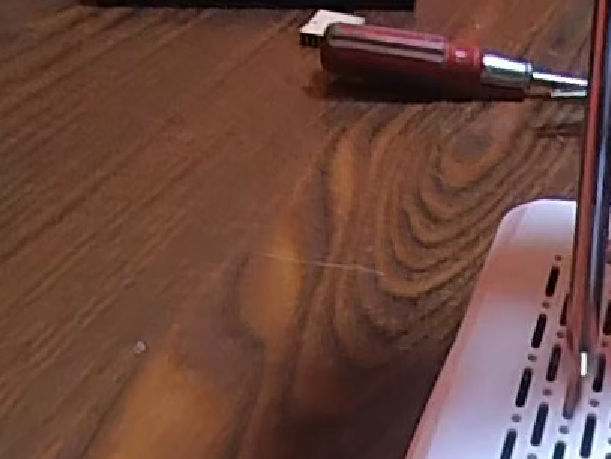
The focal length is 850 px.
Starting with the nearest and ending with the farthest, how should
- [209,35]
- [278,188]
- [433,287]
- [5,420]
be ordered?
1. [5,420]
2. [433,287]
3. [278,188]
4. [209,35]

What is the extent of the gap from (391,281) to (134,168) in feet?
0.350

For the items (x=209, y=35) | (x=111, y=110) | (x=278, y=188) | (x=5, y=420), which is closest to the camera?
(x=5, y=420)

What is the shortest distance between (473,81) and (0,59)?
199 millimetres

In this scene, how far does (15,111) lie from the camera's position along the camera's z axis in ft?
1.115

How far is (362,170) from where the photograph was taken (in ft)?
1.001

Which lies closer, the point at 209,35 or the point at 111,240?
the point at 111,240

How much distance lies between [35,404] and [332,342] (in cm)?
8.0

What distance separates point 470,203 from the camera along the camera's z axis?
0.291 metres

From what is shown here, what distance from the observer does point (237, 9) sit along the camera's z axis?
411 mm

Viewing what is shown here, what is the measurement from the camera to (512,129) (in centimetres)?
32.7

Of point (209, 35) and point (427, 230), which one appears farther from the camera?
point (209, 35)

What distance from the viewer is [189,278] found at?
0.264 meters

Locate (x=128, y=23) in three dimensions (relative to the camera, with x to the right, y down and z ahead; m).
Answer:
(-0.081, -0.095, 0.400)

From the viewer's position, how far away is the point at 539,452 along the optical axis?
0.169m

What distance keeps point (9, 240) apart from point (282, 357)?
0.103 m

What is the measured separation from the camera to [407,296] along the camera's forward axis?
0.836ft

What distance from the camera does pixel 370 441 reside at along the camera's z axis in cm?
21.4

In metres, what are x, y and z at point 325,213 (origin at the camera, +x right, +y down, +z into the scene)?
(0.007, -0.005, 0.287)

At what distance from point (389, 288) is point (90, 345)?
0.287ft

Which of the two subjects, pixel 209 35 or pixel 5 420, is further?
pixel 209 35

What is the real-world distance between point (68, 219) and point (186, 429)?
0.326 feet

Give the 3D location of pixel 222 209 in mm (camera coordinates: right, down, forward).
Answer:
(-27, -7, 289)
